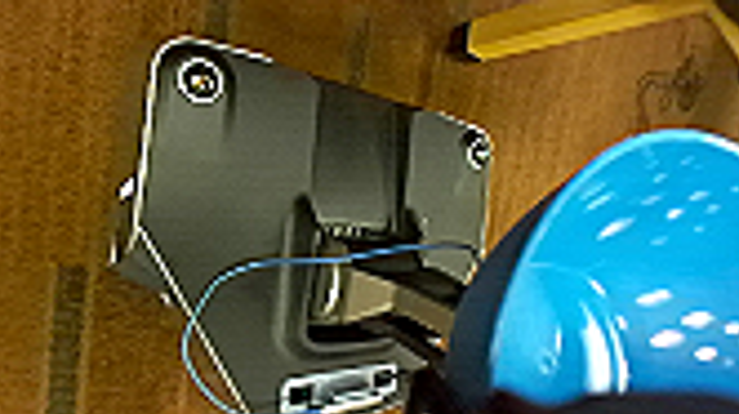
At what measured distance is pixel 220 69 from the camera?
1.720 feet

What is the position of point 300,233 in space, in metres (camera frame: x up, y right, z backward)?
(-0.038, -0.098, -0.571)

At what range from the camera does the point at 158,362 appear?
2.585 feet

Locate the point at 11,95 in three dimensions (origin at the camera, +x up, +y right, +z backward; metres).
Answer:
(0.174, -0.560, -0.630)

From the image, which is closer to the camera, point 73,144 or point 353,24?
point 73,144

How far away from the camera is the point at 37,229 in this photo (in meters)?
0.664

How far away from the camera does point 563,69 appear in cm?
139.4

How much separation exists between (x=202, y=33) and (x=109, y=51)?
16.0 cm

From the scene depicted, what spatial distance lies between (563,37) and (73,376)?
3.905 feet

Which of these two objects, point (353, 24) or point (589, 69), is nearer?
point (353, 24)

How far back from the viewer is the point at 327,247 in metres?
0.557

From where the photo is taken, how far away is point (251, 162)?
1.811ft

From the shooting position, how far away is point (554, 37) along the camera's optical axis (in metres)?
0.908

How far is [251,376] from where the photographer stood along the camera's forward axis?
0.557 m

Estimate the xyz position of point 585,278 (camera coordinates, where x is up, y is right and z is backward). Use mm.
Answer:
(-34, 102, -190)

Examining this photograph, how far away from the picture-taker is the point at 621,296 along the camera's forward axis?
18.8cm

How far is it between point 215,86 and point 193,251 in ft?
0.695

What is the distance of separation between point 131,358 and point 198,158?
1.598 feet

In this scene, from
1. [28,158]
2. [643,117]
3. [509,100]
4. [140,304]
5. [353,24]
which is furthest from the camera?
[643,117]

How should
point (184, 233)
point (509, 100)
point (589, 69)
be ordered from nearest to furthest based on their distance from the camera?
point (184, 233) → point (509, 100) → point (589, 69)

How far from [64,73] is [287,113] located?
0.398m

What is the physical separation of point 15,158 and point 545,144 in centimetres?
140.2

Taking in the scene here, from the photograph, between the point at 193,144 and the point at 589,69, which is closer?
the point at 193,144
